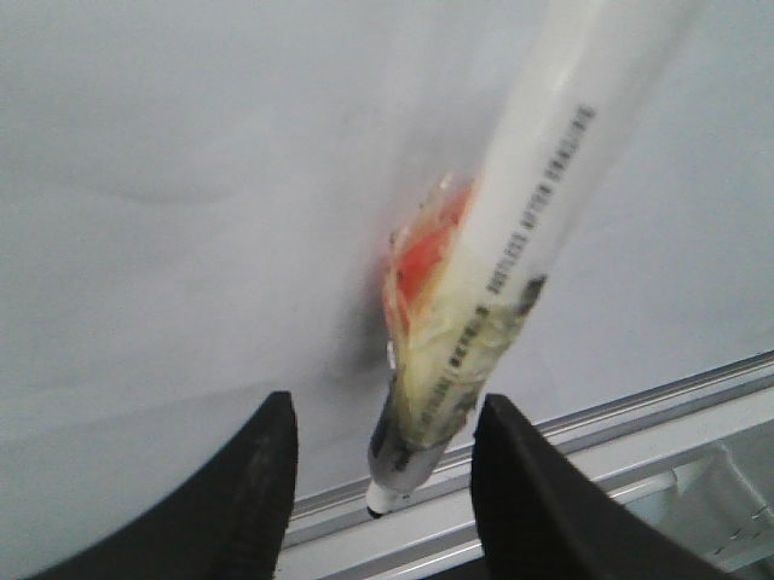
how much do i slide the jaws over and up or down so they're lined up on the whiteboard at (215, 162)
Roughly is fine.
Left: 1 inch, then up: 2 inches

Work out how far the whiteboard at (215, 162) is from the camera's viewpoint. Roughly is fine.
~3 inches

